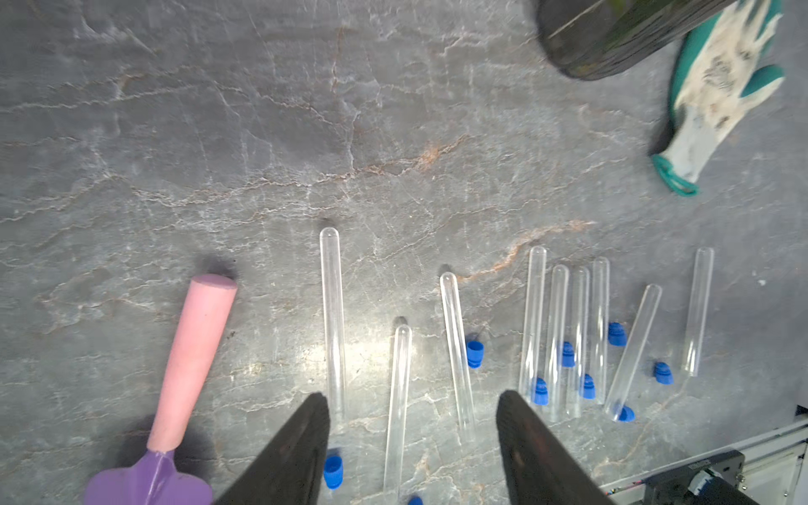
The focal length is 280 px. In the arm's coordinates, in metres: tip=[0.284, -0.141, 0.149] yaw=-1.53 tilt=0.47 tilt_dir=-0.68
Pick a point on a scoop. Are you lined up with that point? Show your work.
Scoop: at (150, 482)
Where the gripper would land: (353, 297)
Offset right in the picture ≈ -0.128 m
Offset up in the picture ≈ -0.090 m
Picture right, in the arm's axes = (cos(yaw), sin(yaw)) = (cos(-1.53), sin(-1.53)) = (0.041, -0.999)
Picture up, in the arm's axes = (-sin(yaw), cos(yaw)) = (0.999, 0.041)
Move = offset right × picture right + offset up × picture up = -0.128 × (0.041, -0.999) + (-0.090) × (0.999, 0.041) = (-0.095, 0.124) m
Target = tip + move = (0.284, -0.141) + (-0.095, 0.124) = (0.189, -0.017) m
Length of the move = √((-0.095)² + 0.124²) = 0.156 m
Lined up (within 0.02 m)? 0.156 ≥ 0.02, so no
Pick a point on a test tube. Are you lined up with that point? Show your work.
Test tube: at (703, 270)
Where the gripper would land: (353, 297)
Offset right in the picture ≈ 0.416 m
Offset up in the picture ≈ -0.006 m (as if seen from straight overhead; perspective puts the point's pixel above the landing spot)
Picture right, in the arm's axes = (cos(yaw), sin(yaw)) = (cos(-1.53), sin(-1.53)) = (0.041, -0.999)
Picture up, in the arm's axes = (-sin(yaw), cos(yaw)) = (0.999, 0.041)
Move = offset right × picture right + offset up × picture up = 0.416 × (0.041, -0.999) + (-0.006) × (0.999, 0.041) = (0.011, -0.416) m
Target = tip + move = (0.284, -0.141) + (0.011, -0.416) = (0.295, -0.557) m
Length of the move = √(0.011² + (-0.416)²) = 0.416 m
Lined up (within 0.02 m)? 0.416 ≥ 0.02, so no
